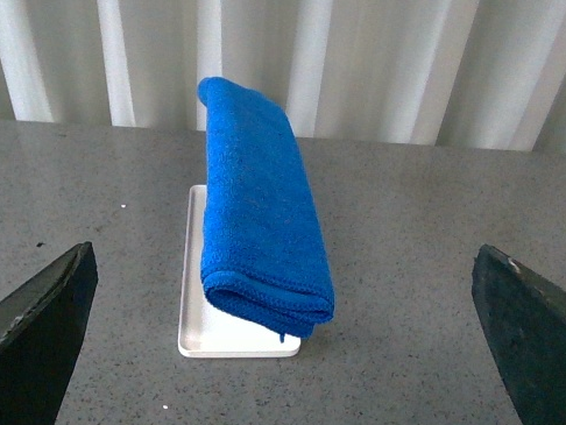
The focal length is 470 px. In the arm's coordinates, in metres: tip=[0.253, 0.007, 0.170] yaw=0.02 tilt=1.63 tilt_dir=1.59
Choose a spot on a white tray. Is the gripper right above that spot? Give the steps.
White tray: pixel (213, 326)
Going straight down, the gripper lands: below the image
Offset right in the image ≈ -0.023 m
Offset up in the image ≈ 0.229 m
Image right, in the arm's axes = (cos(yaw), sin(yaw)) = (cos(0.02), sin(0.02)) = (1.000, 0.020)
Image up, in the arm's axes = (-sin(yaw), cos(yaw)) = (-0.020, 1.000)
Move = offset right × image right + offset up × image up = -0.023 × (1.000, 0.020) + 0.229 × (-0.020, 1.000) = (-0.028, 0.229) m
Goal = tip + move = (0.253, 0.007) + (-0.028, 0.229) = (0.225, 0.236) m
Distance to move = √((-0.028)² + 0.229²) = 0.231 m
Lined up (within 0.02 m)? 0.231 ≥ 0.02, so no
